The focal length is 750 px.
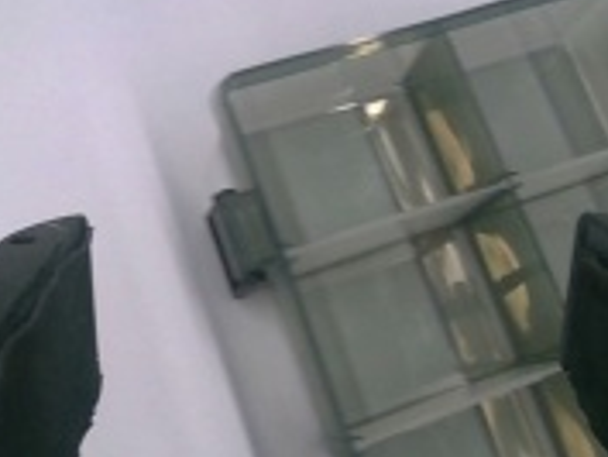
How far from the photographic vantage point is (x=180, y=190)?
0.226 meters

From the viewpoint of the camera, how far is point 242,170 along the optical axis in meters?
0.193

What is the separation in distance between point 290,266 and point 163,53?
0.093 metres

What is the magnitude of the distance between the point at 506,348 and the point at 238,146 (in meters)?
0.104

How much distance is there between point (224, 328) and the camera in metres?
0.219

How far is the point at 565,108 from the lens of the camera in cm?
25.2

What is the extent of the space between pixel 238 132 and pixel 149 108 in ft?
0.174

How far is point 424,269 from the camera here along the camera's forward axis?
0.231 metres

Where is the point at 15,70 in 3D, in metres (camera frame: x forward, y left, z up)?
(0.226, 0.090, 0.049)

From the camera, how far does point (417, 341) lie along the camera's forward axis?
226 mm

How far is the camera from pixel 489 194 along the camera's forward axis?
0.654ft

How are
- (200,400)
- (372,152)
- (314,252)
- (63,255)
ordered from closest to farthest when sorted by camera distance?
1. (63,255)
2. (314,252)
3. (200,400)
4. (372,152)

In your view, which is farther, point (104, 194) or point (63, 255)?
point (104, 194)

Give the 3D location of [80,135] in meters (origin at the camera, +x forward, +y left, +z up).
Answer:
(0.225, 0.068, 0.028)

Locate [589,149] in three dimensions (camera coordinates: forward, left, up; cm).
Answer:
(25.0, -9.3, 2.6)

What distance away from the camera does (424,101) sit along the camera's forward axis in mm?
237

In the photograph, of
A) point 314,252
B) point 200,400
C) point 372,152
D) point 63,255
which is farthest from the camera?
point 372,152

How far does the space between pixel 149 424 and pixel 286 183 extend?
82 millimetres

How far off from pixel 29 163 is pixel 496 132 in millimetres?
148

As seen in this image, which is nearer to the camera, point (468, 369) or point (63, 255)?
point (63, 255)

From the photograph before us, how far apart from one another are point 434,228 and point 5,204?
127 mm

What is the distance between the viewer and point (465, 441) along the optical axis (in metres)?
0.222
